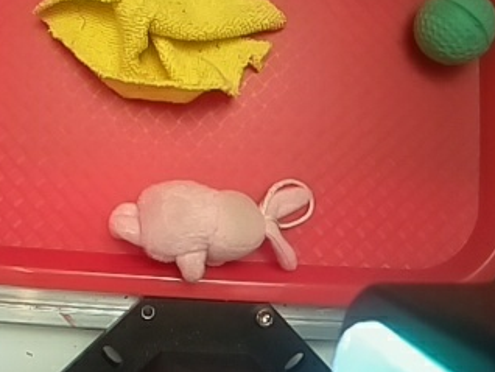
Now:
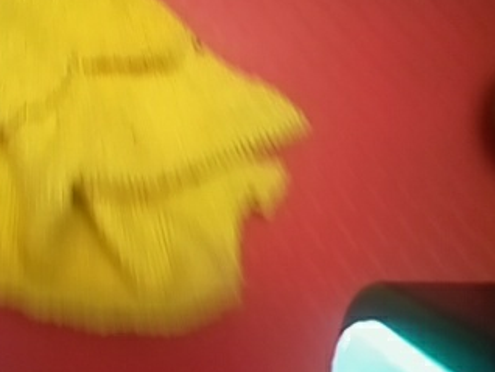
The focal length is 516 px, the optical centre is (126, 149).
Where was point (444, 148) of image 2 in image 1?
[380, 50]
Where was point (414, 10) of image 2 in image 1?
out of view
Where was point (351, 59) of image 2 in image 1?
out of view
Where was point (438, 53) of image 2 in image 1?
out of view
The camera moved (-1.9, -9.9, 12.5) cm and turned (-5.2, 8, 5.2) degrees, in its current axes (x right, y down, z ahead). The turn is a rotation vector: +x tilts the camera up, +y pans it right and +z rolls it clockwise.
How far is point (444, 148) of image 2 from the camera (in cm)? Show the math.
Same point in image 1: (380, 50)
Lens distortion: too large to triangulate
Estimated depth ≈ 19.2 cm
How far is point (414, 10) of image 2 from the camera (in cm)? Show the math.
Same point in image 1: out of view, so can't triangulate
Estimated depth ≈ 19.1 cm
